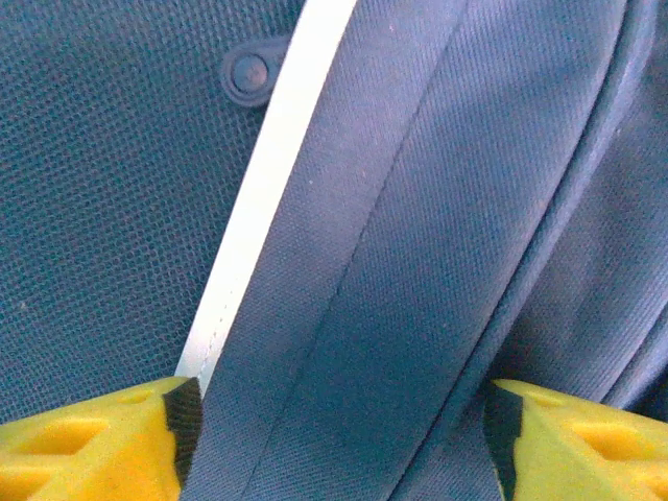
<question>So how far away from us is the point at (449,400) in this picture, in cm? Say it as you would aloud.</question>
<answer>ten centimetres</answer>
<question>how much farther is the point at (22,307) compared to the point at (521,111)
(in cm) Say it as you would aloud.</question>
<answer>two centimetres</answer>
<question>Where along the depth axis is the point at (371,341), counting from the camera, in cm? Say it as you would aloud.</question>
<answer>ten centimetres</answer>
<question>depth from camera for the point at (188,426)
(in cm) Say it as you would aloud.</question>
<answer>nine centimetres</answer>
<question>Estimate the distance from the camera to the point at (197,182). (in cm) Say it as you would aloud.</question>
<answer>ten centimetres</answer>
<question>Find the depth of the point at (66,38). (in cm) Say it as you would aloud.</question>
<answer>nine centimetres</answer>
